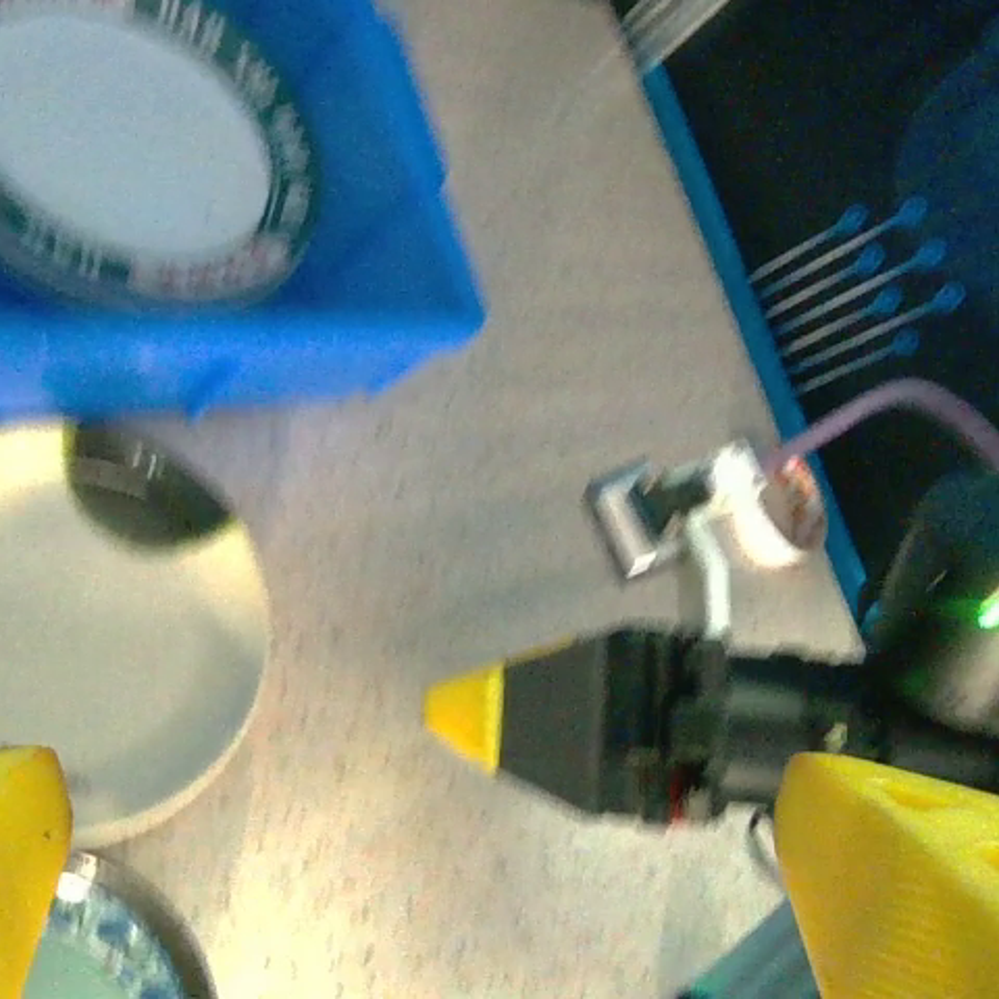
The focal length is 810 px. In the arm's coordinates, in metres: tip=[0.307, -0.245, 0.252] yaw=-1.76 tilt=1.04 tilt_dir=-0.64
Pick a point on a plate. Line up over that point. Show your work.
Plate: at (113, 146)
Where the gripper would land: (7, 831)
Gap right in the picture ≈ -0.015 m, ignoring height (the point only appears right of the landing spot because of the viewpoint)
Gap up in the picture ≈ 0.281 m
Picture right, in the arm's axes = (cos(yaw), sin(yaw)) = (cos(-1.76), sin(-1.76)) = (-0.188, -0.982)
Picture up, in the arm's axes = (-sin(yaw), cos(yaw)) = (0.982, -0.188)
Move = gap right · picture right + gap up · picture up = -0.015 · (-0.188, -0.982) + 0.281 · (0.982, -0.188) = (0.279, -0.038) m
New position = tip + move = (0.307, -0.245) + (0.279, -0.038) = (0.586, -0.283) m
Distance to move = √(0.279² + (-0.038)²) = 0.282 m
Lined up to begin with (within 0.02 m)? 0.282 ≥ 0.02, so no
